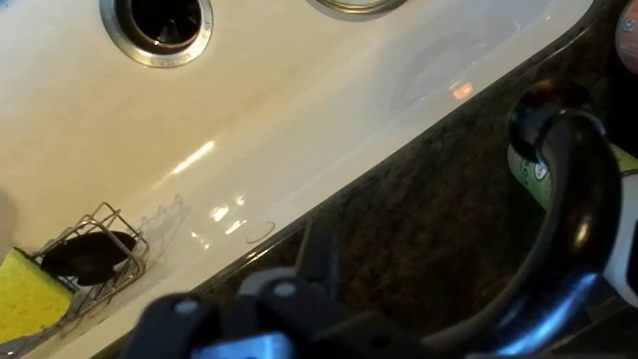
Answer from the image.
Which is the closer of the two, pixel (260, 67) or pixel (501, 85)? Reply in plain English.
Of pixel (260, 67) and pixel (501, 85), the shallower in depth is pixel (501, 85).

Out of pixel (322, 10) and pixel (365, 158), which one is the farther away? Reply in plain English.
Between pixel (365, 158) and pixel (322, 10), the one that lies farther from the camera is pixel (322, 10).

quick check: pixel (386, 190) or pixel (5, 145) closer to cam? Reply in plain English.
Checking pixel (386, 190) against pixel (5, 145), the one with less depth is pixel (386, 190).

How far into the scene is pixel (131, 215), counting from the camera? Reply in plain English.
The distance from the camera to pixel (131, 215) comes out to 66.3 cm.

How much distance lies between pixel (5, 145) and pixel (365, 158), point to point? Reply in plain English.
From pixel (5, 145) to pixel (365, 158) it is 43.0 cm.

Measure the straight-line distance from pixel (131, 215) to pixel (386, 190). Reply in plain English.
Between pixel (131, 215) and pixel (386, 190), the distance is 35.5 cm.

